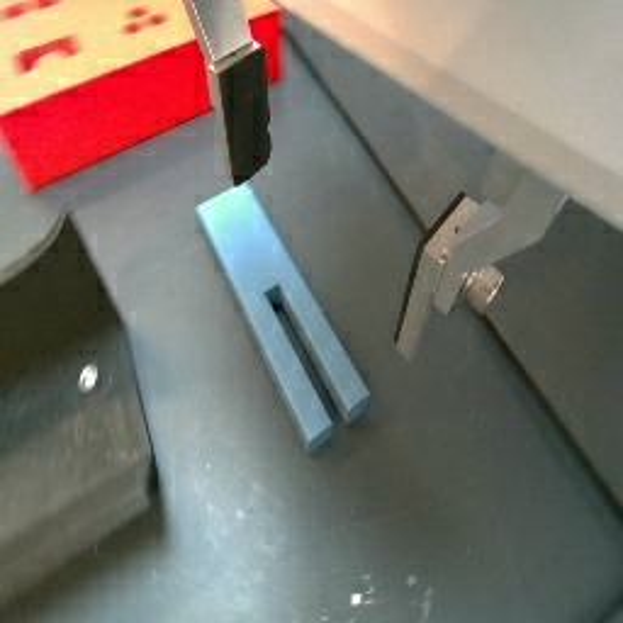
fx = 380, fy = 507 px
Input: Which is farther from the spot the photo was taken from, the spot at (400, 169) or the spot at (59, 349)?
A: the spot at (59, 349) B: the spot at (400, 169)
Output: B: the spot at (400, 169)
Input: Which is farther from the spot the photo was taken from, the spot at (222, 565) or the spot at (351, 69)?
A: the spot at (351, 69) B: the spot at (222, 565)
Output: A: the spot at (351, 69)
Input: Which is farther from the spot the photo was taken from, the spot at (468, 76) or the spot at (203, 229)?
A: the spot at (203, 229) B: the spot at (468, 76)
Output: A: the spot at (203, 229)
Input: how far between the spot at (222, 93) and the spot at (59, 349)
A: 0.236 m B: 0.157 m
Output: B: 0.157 m
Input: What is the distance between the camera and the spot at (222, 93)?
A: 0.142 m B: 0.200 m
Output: A: 0.142 m
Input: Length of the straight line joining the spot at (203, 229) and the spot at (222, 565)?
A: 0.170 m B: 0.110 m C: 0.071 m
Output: A: 0.170 m
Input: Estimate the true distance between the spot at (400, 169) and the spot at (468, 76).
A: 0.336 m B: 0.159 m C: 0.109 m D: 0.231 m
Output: D: 0.231 m
